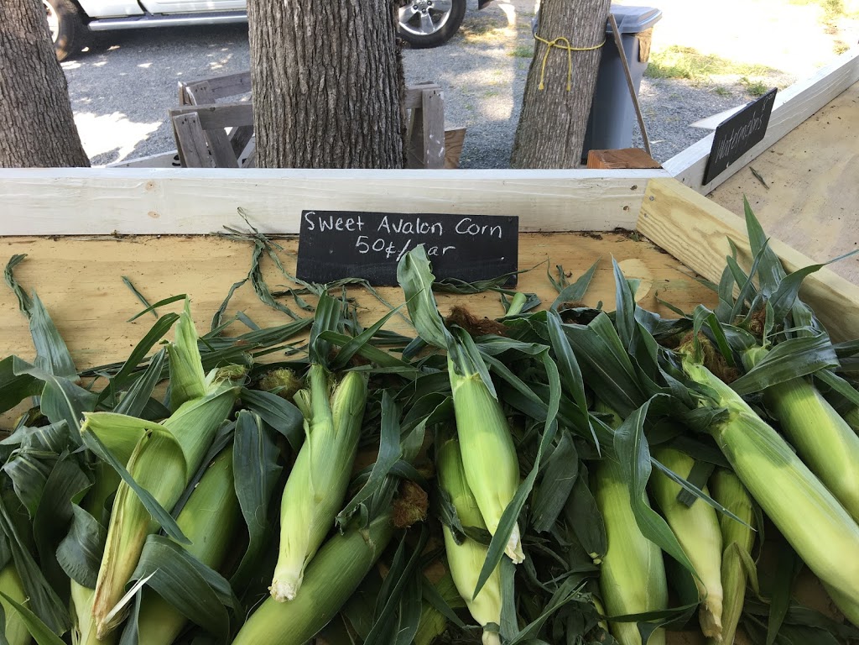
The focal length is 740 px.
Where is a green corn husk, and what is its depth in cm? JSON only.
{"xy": [318, 472], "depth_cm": 66.1}
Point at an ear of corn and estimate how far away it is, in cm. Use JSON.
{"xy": [157, 478], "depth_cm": 64.2}
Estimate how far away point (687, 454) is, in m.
0.699
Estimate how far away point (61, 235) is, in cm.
95.2
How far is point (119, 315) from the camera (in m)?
0.861
